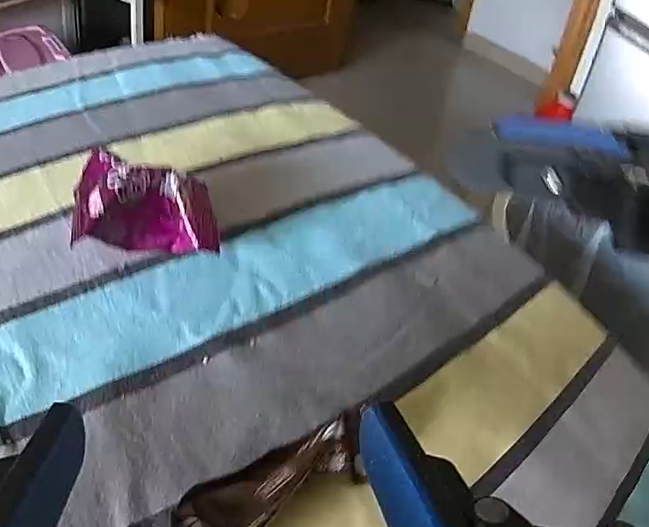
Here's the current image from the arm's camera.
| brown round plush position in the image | brown round plush not visible |
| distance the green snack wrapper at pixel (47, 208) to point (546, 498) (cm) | no green snack wrapper in this image |
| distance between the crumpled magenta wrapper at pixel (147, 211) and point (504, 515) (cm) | 16 |
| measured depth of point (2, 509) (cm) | 6 |
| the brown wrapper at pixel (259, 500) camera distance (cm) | 13 |
